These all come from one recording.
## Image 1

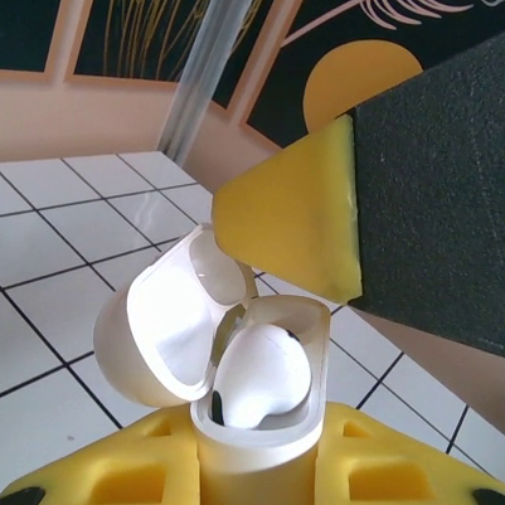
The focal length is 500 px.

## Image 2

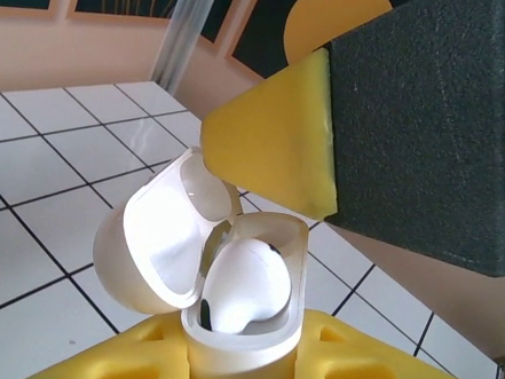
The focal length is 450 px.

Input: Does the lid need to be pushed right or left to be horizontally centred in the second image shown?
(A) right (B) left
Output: (A) right
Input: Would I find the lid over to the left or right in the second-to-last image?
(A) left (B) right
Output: (A) left
